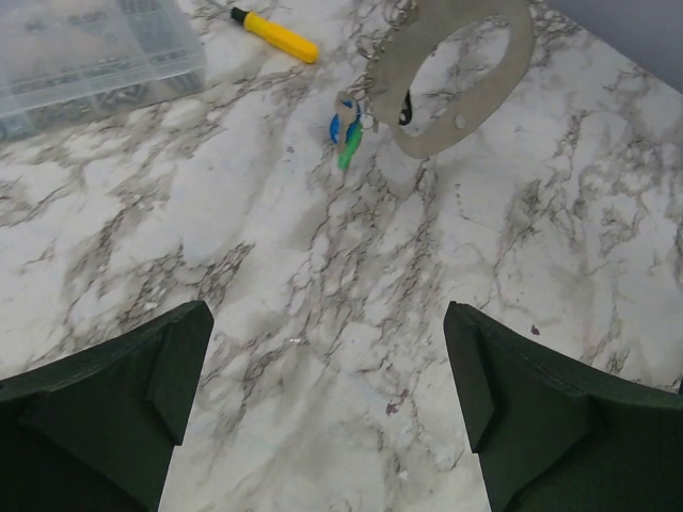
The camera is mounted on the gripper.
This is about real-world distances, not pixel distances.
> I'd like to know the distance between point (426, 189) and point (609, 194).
My estimate is 220 mm.
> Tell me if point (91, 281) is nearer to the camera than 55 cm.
Yes
